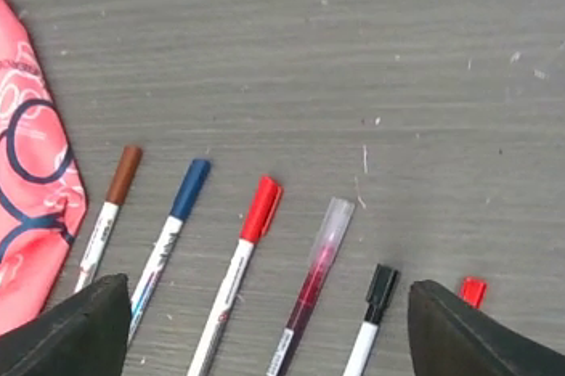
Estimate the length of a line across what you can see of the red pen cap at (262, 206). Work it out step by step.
Actual size ≈ 4.0 cm
Edge pixels: (249, 242), (273, 180)
Apparent size = √((273 − 249)² + (242 − 180)²) = 66 px
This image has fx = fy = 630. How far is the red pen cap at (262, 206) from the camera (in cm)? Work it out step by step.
Depth = focal length × actual size ÷ apparent size = 630 × 4.0 ÷ 66 = 38.2 cm
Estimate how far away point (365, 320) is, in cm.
35.4
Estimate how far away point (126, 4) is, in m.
0.47
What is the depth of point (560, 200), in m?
0.34
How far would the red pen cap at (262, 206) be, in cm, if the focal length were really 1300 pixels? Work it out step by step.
Depth = focal length × actual size ÷ apparent size = 1300 × 4.0 ÷ 66 = 78.8 cm
